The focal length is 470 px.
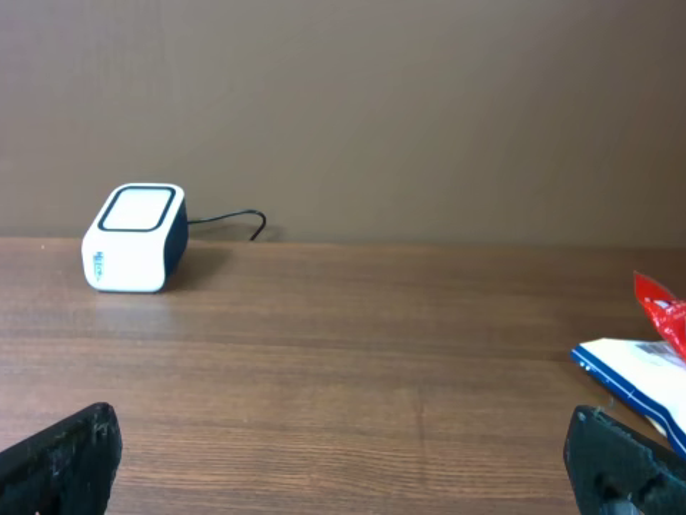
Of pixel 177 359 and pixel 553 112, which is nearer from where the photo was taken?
pixel 177 359

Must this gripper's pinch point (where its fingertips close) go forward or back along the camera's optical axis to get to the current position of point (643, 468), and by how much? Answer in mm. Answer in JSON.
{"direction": "back", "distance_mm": 24}

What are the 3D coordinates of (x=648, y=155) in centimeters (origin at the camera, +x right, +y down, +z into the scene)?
(39.5, -13.2, 59.5)

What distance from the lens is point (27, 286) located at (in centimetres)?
51.5

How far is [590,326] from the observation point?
46.5cm

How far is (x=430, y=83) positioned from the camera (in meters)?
0.561

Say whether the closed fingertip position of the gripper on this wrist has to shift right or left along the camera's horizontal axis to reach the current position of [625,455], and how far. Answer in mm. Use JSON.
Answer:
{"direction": "right", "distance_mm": 47}

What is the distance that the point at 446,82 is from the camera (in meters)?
0.560

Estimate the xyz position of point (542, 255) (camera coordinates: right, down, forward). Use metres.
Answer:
(0.265, -0.003, 0.614)

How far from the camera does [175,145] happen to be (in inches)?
23.48

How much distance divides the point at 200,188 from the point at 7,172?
26.0 cm

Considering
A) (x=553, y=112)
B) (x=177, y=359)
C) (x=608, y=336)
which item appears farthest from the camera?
(x=553, y=112)

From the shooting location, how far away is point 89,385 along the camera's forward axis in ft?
1.228

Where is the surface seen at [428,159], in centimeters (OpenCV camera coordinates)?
(11.0, -12.7, 60.0)

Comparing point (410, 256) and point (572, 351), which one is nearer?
point (572, 351)

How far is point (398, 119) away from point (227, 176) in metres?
0.233

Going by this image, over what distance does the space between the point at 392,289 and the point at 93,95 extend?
439mm

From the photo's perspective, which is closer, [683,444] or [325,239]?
[683,444]

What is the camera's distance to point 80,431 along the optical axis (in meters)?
0.081

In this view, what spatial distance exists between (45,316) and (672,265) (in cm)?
74.0

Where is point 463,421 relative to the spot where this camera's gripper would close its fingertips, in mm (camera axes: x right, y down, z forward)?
(91, 88, 253)

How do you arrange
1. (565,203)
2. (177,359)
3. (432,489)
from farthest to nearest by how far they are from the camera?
(565,203) > (177,359) > (432,489)

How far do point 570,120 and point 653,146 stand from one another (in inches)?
4.63

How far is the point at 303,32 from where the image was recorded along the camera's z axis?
0.538 metres

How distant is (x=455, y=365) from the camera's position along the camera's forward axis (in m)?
0.407

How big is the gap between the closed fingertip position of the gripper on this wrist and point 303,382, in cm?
29.7

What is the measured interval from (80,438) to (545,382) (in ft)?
1.255
